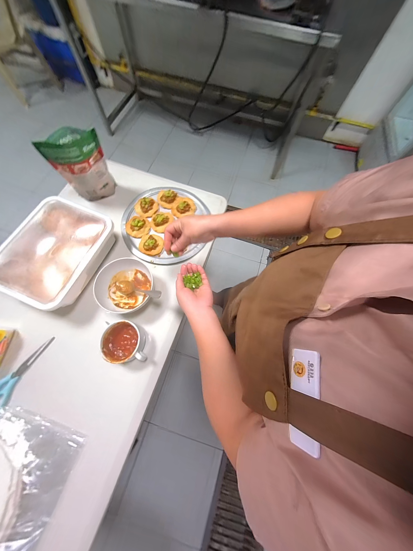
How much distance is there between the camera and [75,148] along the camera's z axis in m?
0.524

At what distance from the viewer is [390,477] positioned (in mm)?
108

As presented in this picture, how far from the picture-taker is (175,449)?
1.098 m

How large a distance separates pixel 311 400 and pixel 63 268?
24.22 inches

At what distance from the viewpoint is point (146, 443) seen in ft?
3.517

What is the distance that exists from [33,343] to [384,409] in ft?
2.426

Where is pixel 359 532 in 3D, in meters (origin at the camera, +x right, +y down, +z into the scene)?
(0.084, 0.141, 0.100)

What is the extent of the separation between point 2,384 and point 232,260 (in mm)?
1340

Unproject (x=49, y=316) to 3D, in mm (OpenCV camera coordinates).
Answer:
(-472, 123, 545)

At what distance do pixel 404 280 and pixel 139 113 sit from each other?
2.717 m

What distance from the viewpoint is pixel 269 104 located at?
194.7 centimetres

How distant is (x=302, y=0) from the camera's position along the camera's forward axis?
41.31 inches

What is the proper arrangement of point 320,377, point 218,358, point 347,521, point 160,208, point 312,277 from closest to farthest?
point 347,521
point 320,377
point 312,277
point 218,358
point 160,208

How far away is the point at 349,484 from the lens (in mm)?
115

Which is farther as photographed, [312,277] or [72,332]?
[72,332]

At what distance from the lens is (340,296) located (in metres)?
0.181

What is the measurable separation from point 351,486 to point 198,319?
28.1 cm

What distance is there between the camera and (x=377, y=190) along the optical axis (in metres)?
0.200

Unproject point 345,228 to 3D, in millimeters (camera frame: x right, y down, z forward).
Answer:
(158, -53, 206)

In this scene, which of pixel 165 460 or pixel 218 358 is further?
pixel 165 460

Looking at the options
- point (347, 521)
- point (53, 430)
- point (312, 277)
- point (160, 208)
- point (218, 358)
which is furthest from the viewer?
point (160, 208)

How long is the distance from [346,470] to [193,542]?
161.2cm
